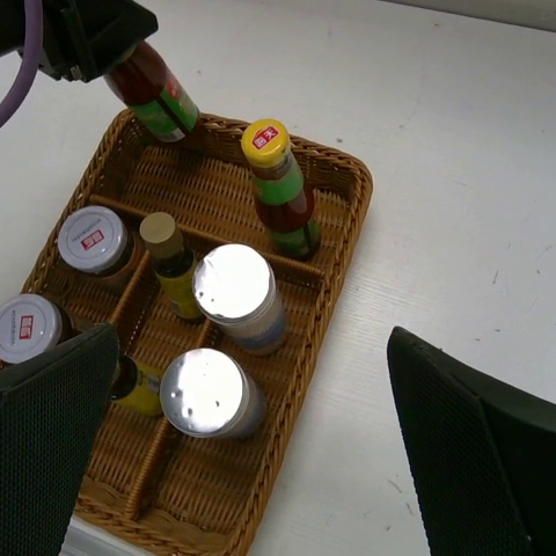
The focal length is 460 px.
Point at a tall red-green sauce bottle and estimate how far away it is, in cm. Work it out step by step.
Location: (155, 92)
Edges: (134, 115), (175, 78)
Size in the image = √((175 − 134)² + (115 − 78)²) = 55 px
True size ≈ 5.1 cm
Depth = focal length × true size ÷ size in the image = 460 × 5.1 ÷ 55 = 42.7 cm
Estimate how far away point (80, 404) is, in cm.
12.1
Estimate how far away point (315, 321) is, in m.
0.412
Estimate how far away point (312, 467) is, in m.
0.428
